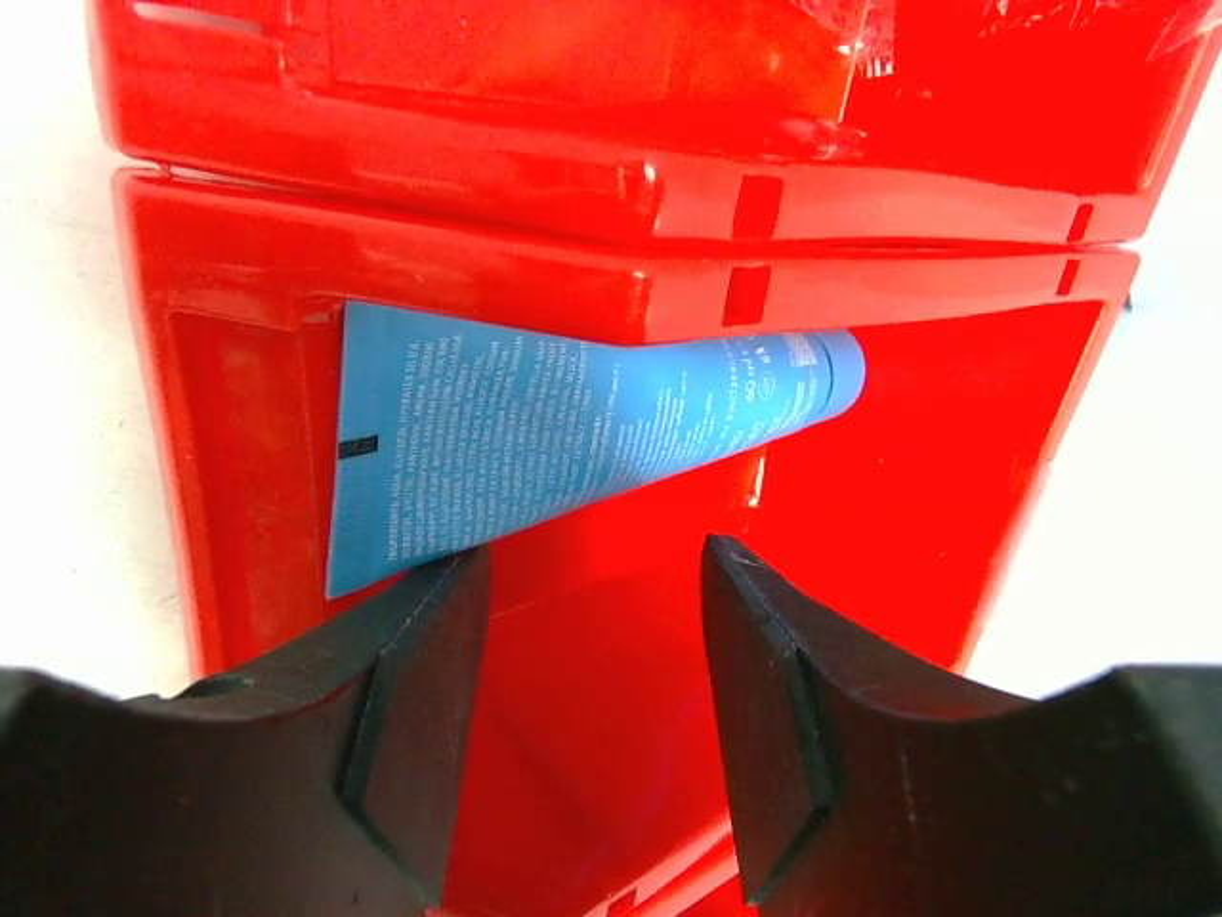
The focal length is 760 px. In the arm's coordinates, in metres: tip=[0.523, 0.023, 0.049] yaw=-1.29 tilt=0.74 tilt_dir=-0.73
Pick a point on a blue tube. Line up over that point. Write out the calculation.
Blue tube: pixel (482, 430)
Spot straight below the gripper: (592, 550)
Error right in the picture ≈ -0.025 m
Error up in the picture ≈ 0.036 m
Picture right, in the arm's axes = (cos(yaw), sin(yaw)) = (cos(-1.29), sin(-1.29)) = (0.277, -0.961)
Picture up, in the arm's axes = (-sin(yaw), cos(yaw)) = (0.961, 0.277)
Move = error right × picture right + error up × picture up = -0.025 × (0.277, -0.961) + 0.036 × (0.961, 0.277) = (0.028, 0.034) m
Target = tip + move = (0.523, 0.023) + (0.028, 0.034) = (0.551, 0.057) m
Distance to move = √(0.028² + 0.034²) = 0.044 m
Lined up to begin with (within 0.02 m)? 0.044 ≥ 0.02, so no
